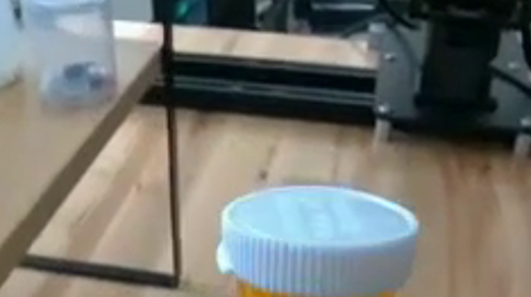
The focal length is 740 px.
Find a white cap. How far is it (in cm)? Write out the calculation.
Pixel: (321, 241)
Edge pixels: (224, 234), (414, 248)
Apparent size = √((414 − 224)² + (248 − 234)²) = 191 px
Actual size ≈ 2.6 cm
Depth = focal length × actual size / apparent size = 740 × 2.6 / 191 = 10.1 cm
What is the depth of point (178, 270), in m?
0.433
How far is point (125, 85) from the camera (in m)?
0.312
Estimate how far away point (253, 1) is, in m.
2.269
